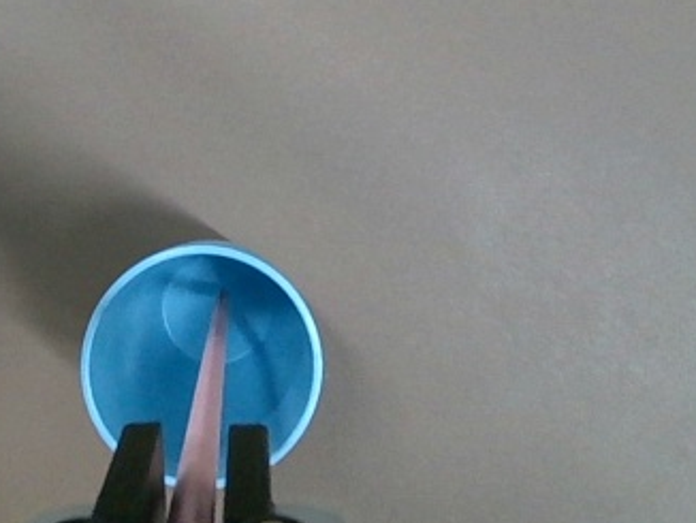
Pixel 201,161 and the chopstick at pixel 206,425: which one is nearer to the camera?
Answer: Should be the chopstick at pixel 206,425.
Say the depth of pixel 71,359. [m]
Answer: Roughly 0.361 meters from the viewpoint.
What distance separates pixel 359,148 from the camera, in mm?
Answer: I'd say 363 millimeters.
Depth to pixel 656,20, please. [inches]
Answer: Depth: 14.5 inches.
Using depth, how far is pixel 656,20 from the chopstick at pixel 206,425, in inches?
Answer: My estimate is 11.2 inches.
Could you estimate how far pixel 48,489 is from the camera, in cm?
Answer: Roughly 36.8 centimeters.
